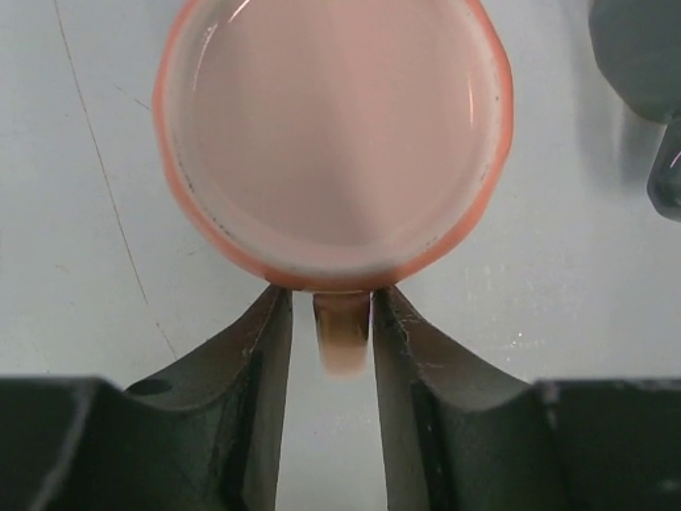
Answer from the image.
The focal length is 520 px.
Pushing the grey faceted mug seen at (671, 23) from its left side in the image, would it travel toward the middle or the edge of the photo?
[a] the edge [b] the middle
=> a
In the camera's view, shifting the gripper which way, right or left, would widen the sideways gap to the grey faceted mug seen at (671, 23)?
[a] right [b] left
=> b
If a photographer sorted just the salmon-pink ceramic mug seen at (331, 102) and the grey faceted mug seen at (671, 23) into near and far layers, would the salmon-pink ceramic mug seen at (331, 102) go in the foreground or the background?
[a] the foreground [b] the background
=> a
